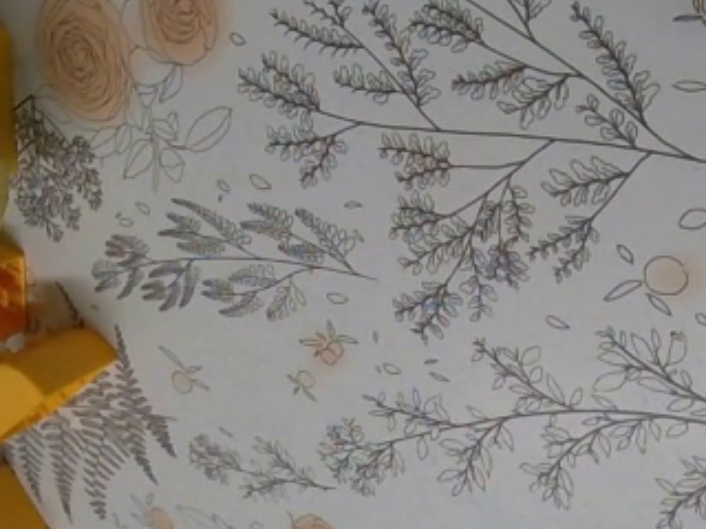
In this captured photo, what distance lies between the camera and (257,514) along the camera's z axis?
0.922 feet

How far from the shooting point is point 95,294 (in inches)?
11.32

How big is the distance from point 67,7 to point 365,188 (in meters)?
0.107

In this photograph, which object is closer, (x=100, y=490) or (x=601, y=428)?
(x=601, y=428)

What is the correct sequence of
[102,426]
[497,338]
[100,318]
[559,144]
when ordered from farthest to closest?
[102,426] → [100,318] → [497,338] → [559,144]

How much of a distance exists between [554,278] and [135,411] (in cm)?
16.7

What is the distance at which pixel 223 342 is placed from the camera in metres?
0.261

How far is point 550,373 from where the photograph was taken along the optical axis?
0.664 ft

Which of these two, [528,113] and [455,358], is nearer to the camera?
[528,113]

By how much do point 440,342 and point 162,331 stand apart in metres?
0.102

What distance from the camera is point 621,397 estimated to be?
0.194 metres

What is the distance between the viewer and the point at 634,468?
198mm

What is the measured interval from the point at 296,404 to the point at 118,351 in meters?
0.075

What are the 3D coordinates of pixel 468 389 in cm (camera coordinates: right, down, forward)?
(2.9, 3.2, 21.7)

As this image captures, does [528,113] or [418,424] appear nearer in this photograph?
[528,113]

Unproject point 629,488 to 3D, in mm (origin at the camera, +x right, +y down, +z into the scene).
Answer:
(66, 53, 201)

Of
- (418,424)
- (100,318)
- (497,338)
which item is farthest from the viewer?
(100,318)

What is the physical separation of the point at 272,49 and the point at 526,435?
11.4 cm

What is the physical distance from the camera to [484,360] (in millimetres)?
212

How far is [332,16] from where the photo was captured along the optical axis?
0.668 feet

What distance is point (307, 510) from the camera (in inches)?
10.48

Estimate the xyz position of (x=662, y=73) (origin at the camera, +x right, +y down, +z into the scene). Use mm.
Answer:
(60, -37, 167)

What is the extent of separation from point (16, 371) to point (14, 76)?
0.304 ft
